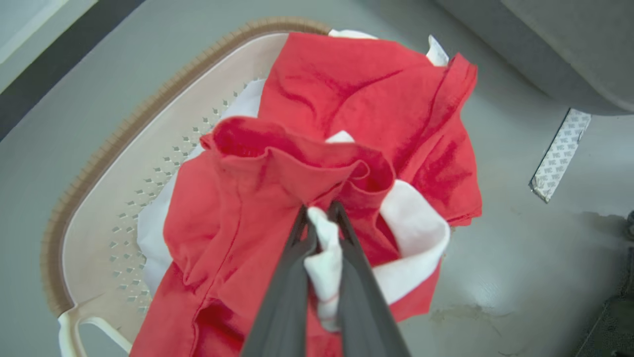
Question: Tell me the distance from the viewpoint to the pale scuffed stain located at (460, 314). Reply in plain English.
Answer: The pale scuffed stain located at (460, 314) sits 0.332 m from the camera.

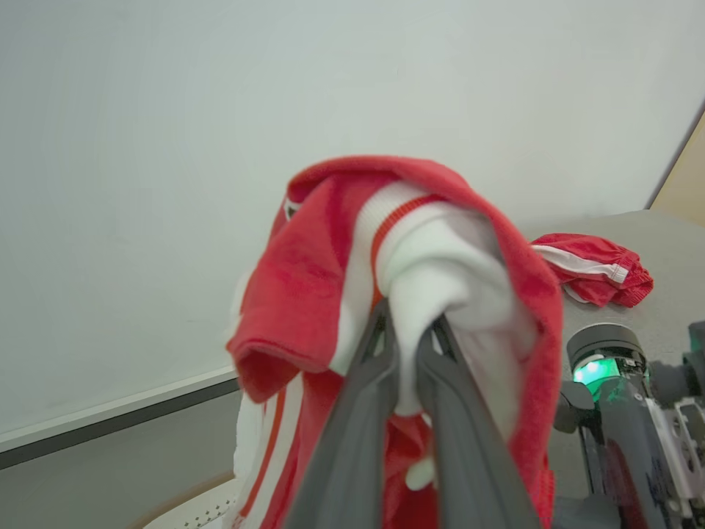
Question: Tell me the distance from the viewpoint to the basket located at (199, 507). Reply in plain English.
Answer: The basket located at (199, 507) sits 0.445 m from the camera.

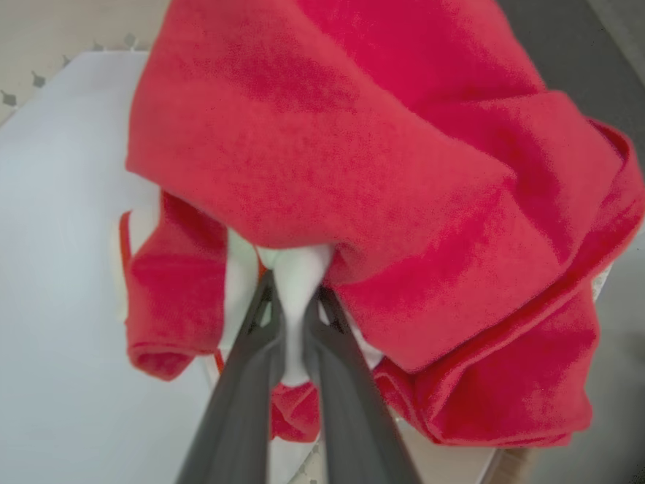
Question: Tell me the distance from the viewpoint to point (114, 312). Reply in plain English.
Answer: Point (114, 312) sits 0.157 m from the camera.

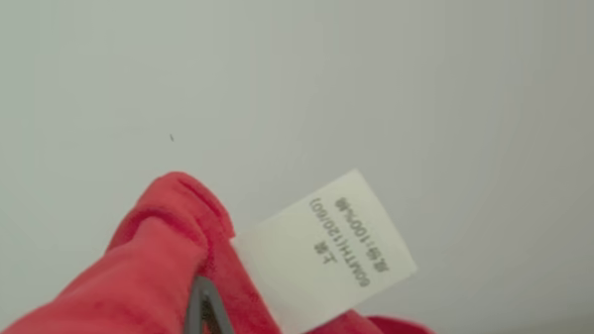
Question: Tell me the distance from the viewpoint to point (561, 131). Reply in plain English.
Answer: Point (561, 131) sits 0.703 m from the camera.

